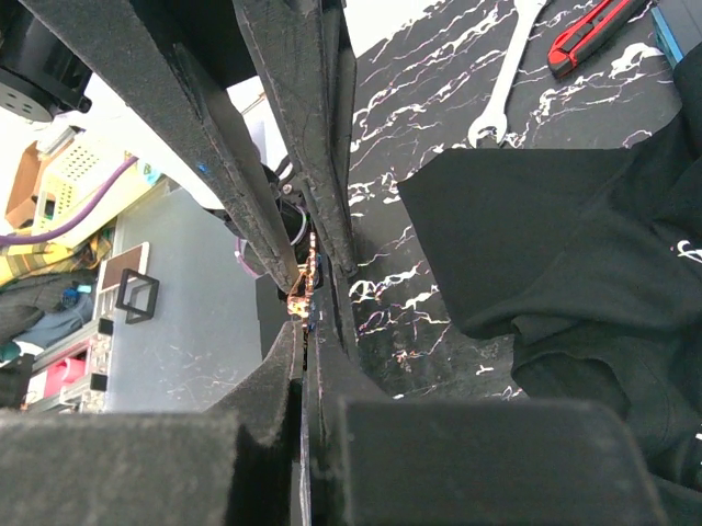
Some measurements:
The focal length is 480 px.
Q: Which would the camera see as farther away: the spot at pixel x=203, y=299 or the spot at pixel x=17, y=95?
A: spot at pixel x=203, y=299
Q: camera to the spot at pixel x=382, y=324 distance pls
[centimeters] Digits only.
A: 53.1
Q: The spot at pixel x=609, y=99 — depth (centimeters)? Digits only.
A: 47.4
